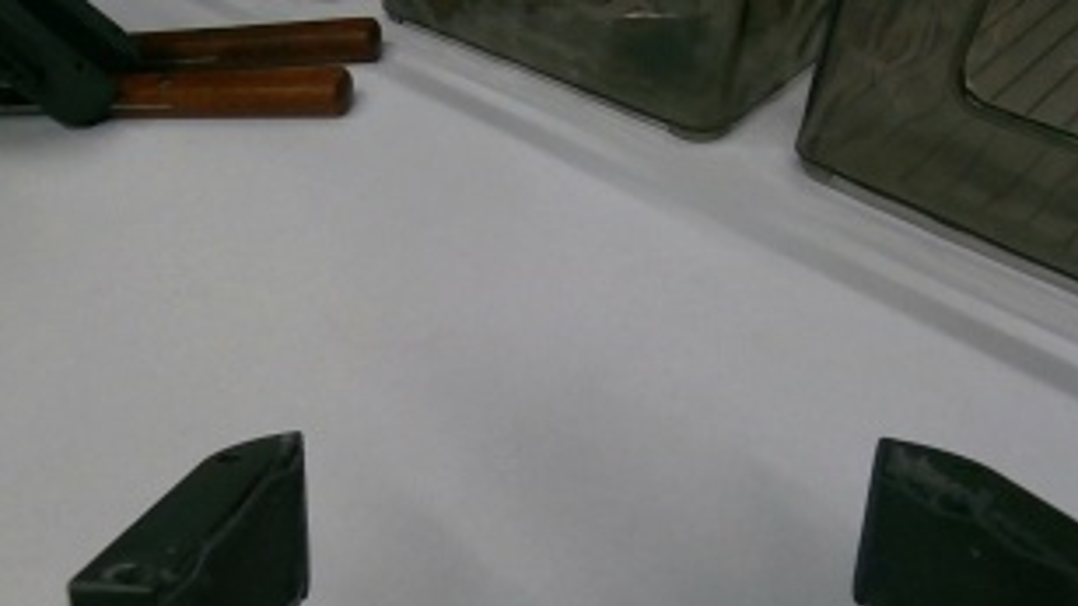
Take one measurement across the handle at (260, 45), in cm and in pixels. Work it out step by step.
Physical size ≈ 8.6 cm
Edge pixels: (142, 53), (380, 38)
Size in the image = √((380 − 142)² + (53 − 38)²) = 238 px
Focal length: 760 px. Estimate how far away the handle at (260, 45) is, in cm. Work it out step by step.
Distance from the camera = focal length × physical size / size in the image = 760 × 8.6 / 238 = 27.5 cm
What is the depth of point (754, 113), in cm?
22.4
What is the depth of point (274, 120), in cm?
24.4
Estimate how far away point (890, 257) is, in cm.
18.3
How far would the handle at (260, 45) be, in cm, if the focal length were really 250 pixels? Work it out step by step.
Distance from the camera = focal length × physical size / size in the image = 250 × 8.6 / 238 = 9.0 cm
